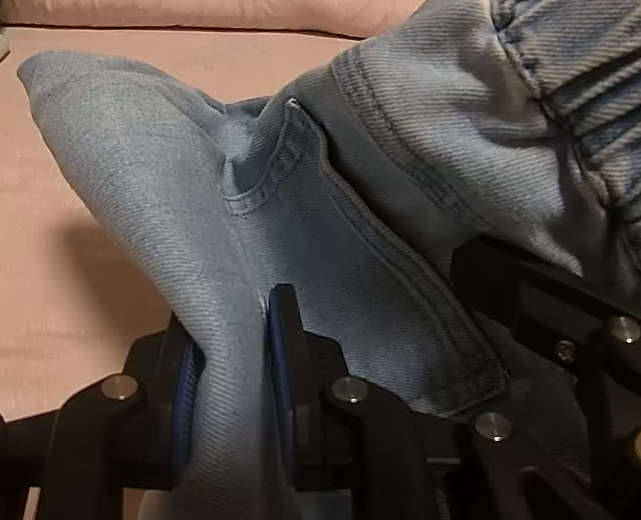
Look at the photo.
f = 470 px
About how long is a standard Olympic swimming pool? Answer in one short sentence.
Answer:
A standard Olympic swimming pool is 50 metres long.
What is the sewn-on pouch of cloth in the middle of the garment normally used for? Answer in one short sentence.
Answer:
It is a pocket, used for carrying small items.
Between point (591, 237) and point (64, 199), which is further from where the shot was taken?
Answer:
point (64, 199)
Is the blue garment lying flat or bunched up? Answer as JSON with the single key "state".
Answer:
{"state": "bunched up"}
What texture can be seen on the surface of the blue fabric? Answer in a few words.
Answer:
Fine diagonal ribbed weave
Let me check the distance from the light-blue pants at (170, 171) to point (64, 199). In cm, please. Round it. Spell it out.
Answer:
seventeen centimetres
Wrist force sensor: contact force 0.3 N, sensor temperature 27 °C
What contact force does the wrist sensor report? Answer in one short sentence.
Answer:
The wrist sensor reports a contact force of 0.3 N.
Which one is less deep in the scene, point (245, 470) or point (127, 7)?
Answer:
point (245, 470)
